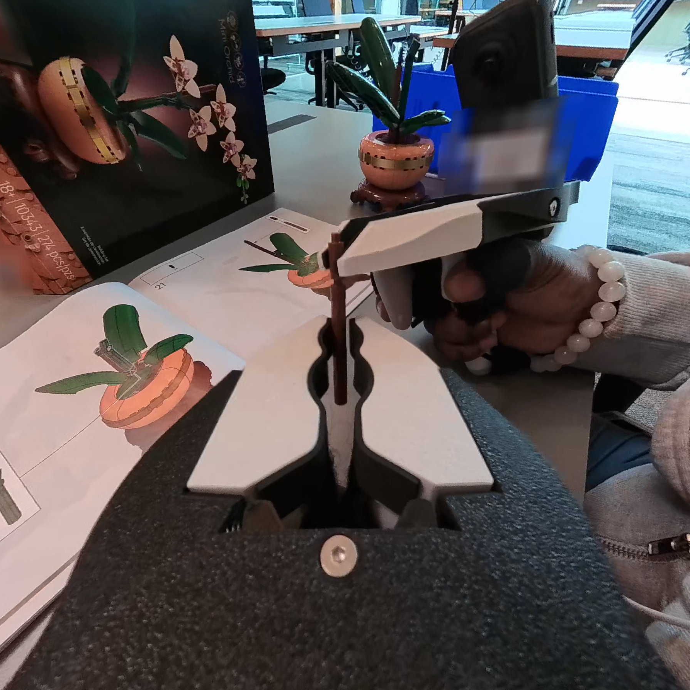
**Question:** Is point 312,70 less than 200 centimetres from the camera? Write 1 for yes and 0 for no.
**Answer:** 0

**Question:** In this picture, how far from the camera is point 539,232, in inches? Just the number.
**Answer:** 7

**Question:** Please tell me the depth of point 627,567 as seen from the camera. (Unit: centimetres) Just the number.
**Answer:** 15

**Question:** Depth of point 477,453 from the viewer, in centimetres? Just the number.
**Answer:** 7

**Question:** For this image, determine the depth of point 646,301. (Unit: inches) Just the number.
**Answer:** 7

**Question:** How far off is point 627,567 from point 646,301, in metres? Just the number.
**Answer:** 0.13

